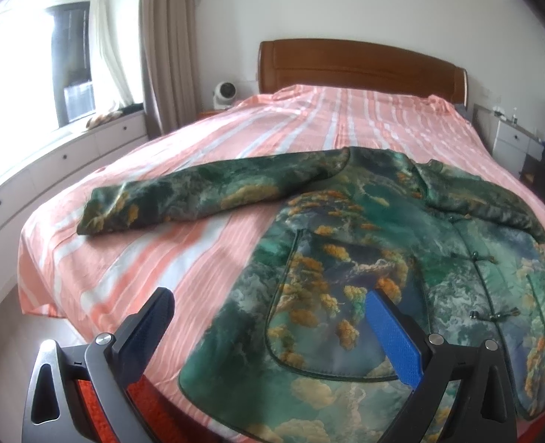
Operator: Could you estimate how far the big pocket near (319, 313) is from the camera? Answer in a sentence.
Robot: In camera coordinates, the big pocket near (319, 313) has a depth of 0.165 m.
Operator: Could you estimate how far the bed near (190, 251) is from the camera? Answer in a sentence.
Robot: In camera coordinates, the bed near (190, 251) has a depth of 0.259 m.
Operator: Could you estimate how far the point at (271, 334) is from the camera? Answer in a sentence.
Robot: In camera coordinates, the point at (271, 334) has a depth of 0.151 m.
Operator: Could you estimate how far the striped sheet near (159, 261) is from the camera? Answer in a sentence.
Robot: In camera coordinates, the striped sheet near (159, 261) has a depth of 0.242 m.
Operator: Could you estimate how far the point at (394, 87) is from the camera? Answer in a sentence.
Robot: In camera coordinates, the point at (394, 87) has a depth of 1.371 m.
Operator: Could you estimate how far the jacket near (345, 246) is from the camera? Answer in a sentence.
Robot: In camera coordinates, the jacket near (345, 246) has a depth of 0.223 m.
